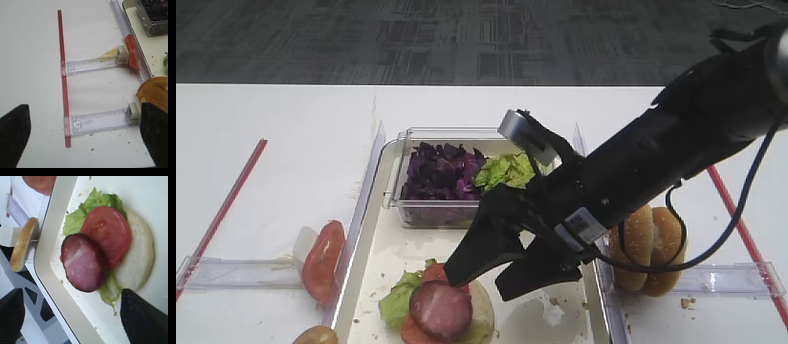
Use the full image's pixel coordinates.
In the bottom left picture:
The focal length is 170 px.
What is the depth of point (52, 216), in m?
0.232
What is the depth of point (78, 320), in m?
0.227
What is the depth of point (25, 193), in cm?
31.8
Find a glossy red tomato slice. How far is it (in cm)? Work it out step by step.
Location: (110, 234)
Endpoints: (91, 211), (125, 254)
Apparent size = sqrt((125 - 91)^2 + (254 - 211)^2) = 55 px
True size: about 4.9 cm
Depth = focal length * true size / apparent size = 170 * 4.9 / 55 = 15.1 cm
